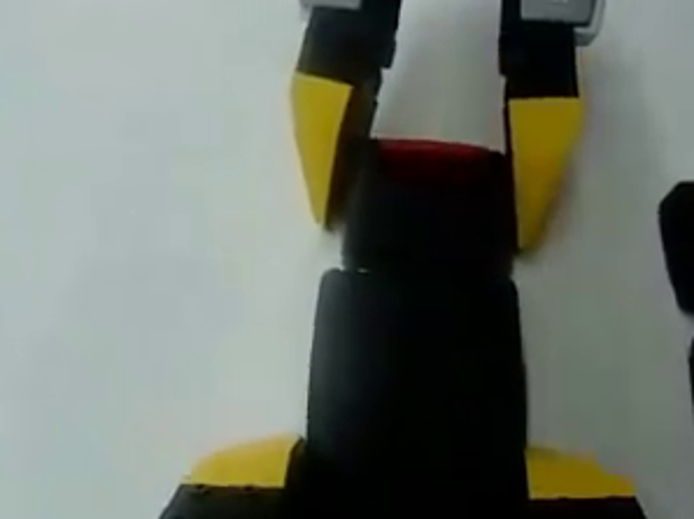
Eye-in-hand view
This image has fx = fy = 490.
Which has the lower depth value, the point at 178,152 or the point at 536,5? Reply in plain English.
Should be the point at 536,5.
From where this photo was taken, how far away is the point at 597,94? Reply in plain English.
Estimated at 19.8cm.
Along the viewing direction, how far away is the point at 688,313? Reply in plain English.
14.0cm.
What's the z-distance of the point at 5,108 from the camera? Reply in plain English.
I'd say 22.8cm.
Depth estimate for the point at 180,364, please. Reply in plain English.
Approximately 14.7cm.
